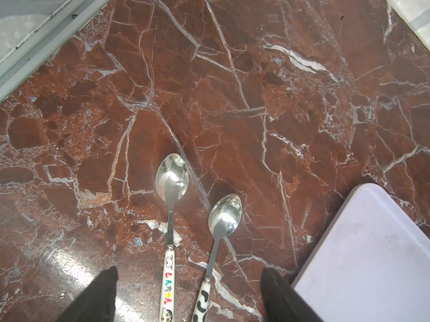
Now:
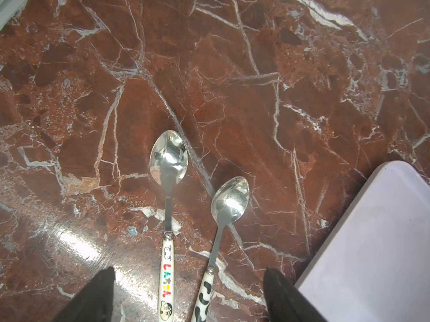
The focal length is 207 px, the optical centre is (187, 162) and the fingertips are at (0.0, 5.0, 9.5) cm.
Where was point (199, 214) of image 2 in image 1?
[197, 228]
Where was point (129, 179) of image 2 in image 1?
[137, 194]
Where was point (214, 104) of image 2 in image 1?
[211, 132]
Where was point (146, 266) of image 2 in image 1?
[149, 275]
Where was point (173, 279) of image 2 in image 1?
[173, 287]
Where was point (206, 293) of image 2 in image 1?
[203, 301]
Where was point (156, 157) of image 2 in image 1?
[161, 175]
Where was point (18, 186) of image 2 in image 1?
[41, 199]
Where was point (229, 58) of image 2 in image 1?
[224, 94]
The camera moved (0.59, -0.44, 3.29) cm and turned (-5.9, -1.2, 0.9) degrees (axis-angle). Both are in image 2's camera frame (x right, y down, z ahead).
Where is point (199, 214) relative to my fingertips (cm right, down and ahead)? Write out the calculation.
Same point in image 1: (197, 228)
Lens distortion: small
With the camera's turn undone = (197, 228) rotated by (5.9, 1.2, -0.9) degrees = (202, 205)
Disparity in y = 205 - 214 = -9 px, too small to triangulate
Depth ~ 21.7 cm
Right of the camera ~ 1.2 cm
Down from the camera ~ 5.1 cm
Offset = (right, down, depth) - fingertips = (1.2, 5.1, 21.7) - (0.0, 5.0, 9.5) = (1.2, 0.1, 12.2) cm
If I closed now, would that point be between the fingertips? no
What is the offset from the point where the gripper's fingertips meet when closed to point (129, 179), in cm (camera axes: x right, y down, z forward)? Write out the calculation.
Same point in image 1: (137, 194)
Lens distortion: small
With the camera's turn undone = (137, 194) rotated by (5.9, 1.2, -0.9) degrees = (142, 173)
Disparity in x = 142 - 129 = 13 px
Pixels from centre = 142 - 187 = -45 px
Depth = (focal length * move right - pixels from centre * move ahead) / disparity = (207 * 0.59 - (-45) * 3.29) / 13 = (122.13 - (-148.05)) / 13 = 270.18 / 13 = 20.8 cm
Right of the camera ~ -5.9 cm
Down from the camera ~ 1.5 cm
Offset = (right, down, depth) - fingertips = (-5.9, 1.5, 20.8) - (0.0, 5.0, 9.5) = (-5.9, -3.5, 11.3) cm
If I closed now, would that point be between the fingertips? no
